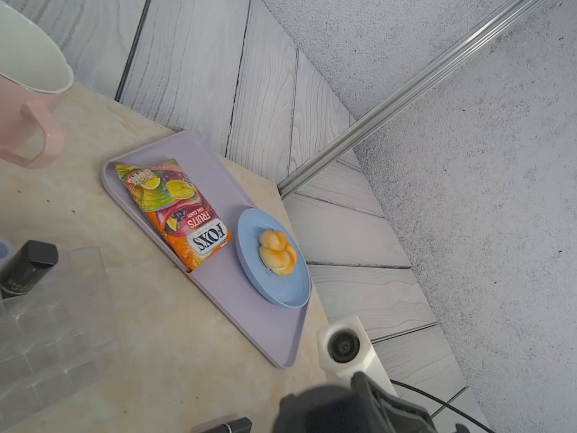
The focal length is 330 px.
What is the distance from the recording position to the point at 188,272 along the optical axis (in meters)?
0.444

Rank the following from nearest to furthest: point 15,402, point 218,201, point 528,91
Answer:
point 15,402, point 218,201, point 528,91

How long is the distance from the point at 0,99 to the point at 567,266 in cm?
82.2

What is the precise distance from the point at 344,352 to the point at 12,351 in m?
0.261

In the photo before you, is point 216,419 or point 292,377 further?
point 292,377

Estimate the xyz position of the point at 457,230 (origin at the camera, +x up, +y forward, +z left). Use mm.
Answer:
(-31, 698, -382)

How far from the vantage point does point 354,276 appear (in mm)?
773

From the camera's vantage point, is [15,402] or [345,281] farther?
[345,281]

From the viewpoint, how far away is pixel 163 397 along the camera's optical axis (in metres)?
0.339

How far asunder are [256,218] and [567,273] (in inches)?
23.76

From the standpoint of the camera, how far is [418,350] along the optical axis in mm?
684

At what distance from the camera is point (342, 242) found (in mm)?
804

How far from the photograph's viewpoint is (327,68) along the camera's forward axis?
741 millimetres

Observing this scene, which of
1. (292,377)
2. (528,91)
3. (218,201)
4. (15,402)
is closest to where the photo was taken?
(15,402)

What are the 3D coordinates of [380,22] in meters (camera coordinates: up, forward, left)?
(0.363, 0.682, -0.190)

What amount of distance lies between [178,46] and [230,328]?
0.409 meters

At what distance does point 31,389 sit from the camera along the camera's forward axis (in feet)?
0.865

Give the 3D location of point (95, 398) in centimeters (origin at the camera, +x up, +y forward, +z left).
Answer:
(-15.1, 29.4, 16.8)

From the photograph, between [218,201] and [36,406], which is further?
[218,201]

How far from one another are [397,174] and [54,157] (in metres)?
0.678

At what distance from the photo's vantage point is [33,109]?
28.4 cm

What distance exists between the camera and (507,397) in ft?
1.968

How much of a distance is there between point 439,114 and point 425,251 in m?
0.301
